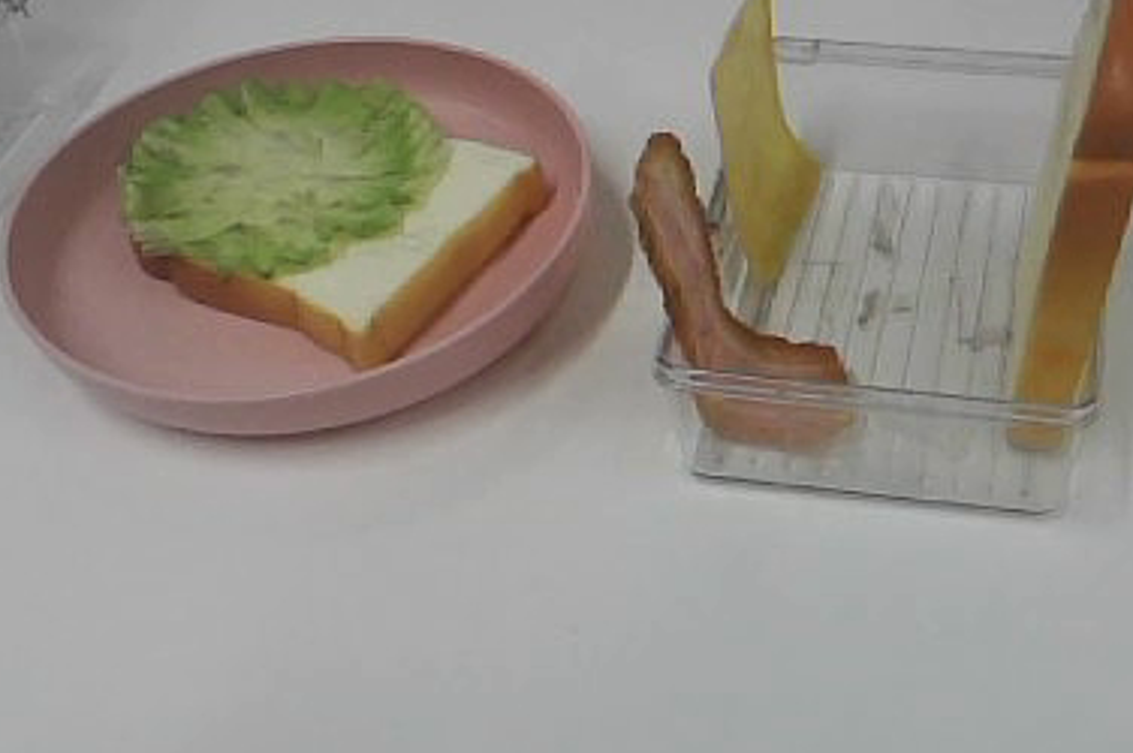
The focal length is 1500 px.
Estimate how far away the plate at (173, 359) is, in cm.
52.1
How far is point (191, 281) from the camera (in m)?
0.529
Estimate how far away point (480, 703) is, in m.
0.429
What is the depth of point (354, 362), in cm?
50.7
